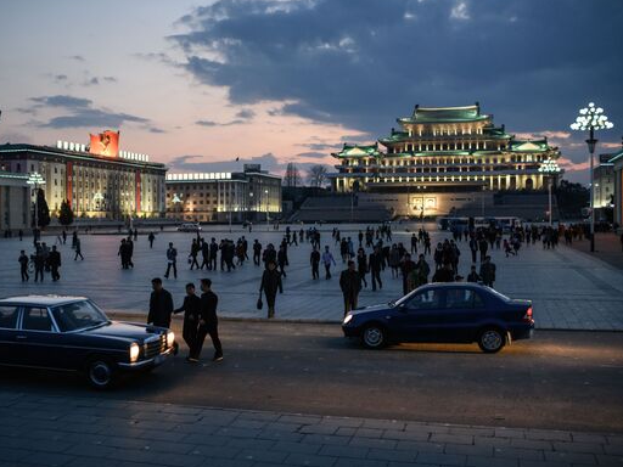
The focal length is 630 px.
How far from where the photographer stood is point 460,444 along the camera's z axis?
6793mm

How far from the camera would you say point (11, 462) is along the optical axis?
20.7 feet

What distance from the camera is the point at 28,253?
146 feet

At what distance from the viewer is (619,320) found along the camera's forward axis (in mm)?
15387

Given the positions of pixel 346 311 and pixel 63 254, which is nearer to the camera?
pixel 346 311

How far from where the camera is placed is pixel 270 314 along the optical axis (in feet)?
52.1

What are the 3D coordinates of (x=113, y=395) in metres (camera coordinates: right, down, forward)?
(-2.79, 2.30, 8.86)

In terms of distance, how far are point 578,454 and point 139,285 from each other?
19.1 m

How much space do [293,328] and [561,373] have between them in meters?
6.26

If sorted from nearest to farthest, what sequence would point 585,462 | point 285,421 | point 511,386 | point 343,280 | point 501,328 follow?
point 585,462
point 285,421
point 511,386
point 501,328
point 343,280

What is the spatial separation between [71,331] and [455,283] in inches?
270

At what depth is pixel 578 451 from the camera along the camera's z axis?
6.61 metres

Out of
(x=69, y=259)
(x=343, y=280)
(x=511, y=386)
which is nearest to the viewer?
(x=511, y=386)

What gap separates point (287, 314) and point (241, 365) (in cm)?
582

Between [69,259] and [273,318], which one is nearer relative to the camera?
[273,318]

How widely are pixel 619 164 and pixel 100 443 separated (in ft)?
229

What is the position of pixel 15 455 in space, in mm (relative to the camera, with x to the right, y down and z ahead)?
(-3086, 2313, 6511)

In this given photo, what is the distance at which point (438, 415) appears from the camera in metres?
7.93

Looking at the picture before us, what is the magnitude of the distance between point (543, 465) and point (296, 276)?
68.9ft

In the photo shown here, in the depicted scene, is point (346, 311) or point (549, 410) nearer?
point (549, 410)

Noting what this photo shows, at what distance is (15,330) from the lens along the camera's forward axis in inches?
368

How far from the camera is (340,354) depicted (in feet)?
38.4

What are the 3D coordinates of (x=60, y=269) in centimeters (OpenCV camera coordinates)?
(-1257, 180, 3129)
